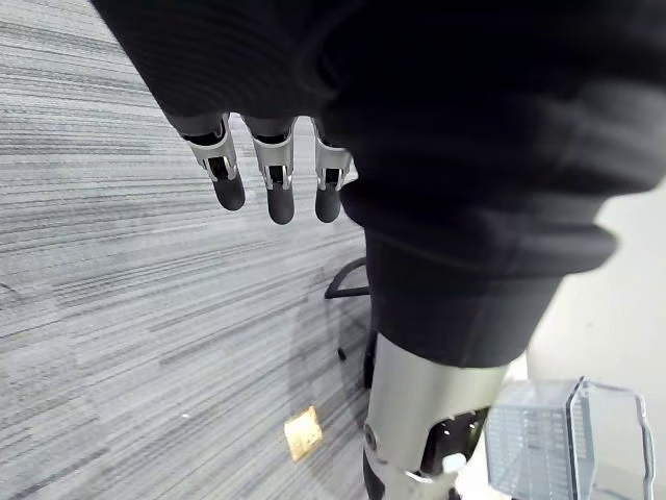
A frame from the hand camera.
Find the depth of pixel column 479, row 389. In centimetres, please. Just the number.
8.0
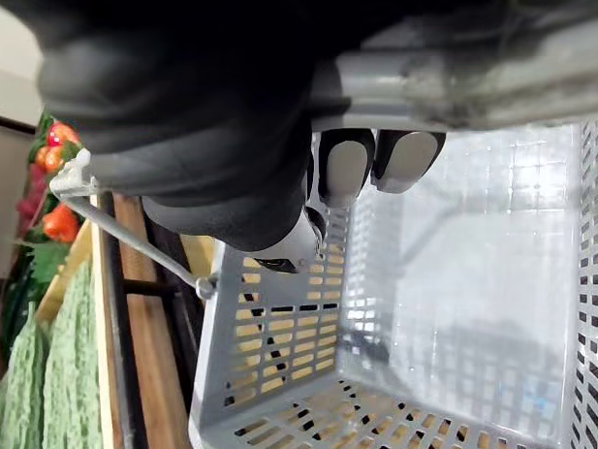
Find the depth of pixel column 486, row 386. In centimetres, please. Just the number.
26.7
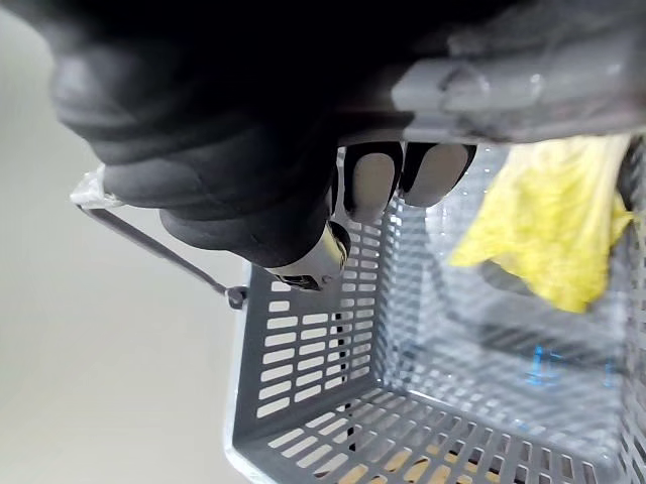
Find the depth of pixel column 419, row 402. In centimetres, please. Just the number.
28.3
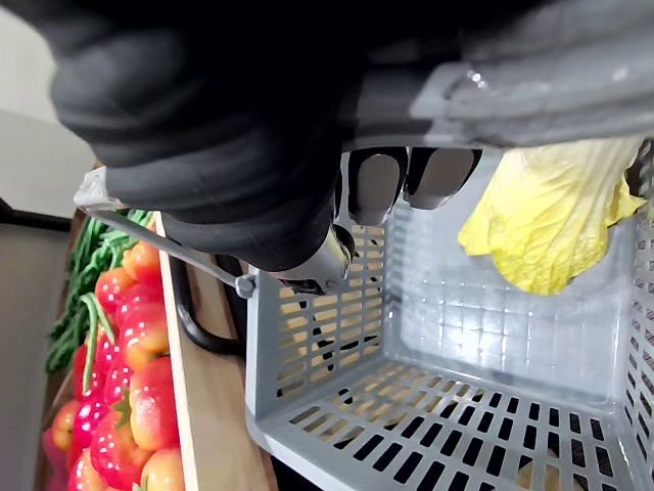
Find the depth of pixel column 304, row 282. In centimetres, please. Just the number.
10.5
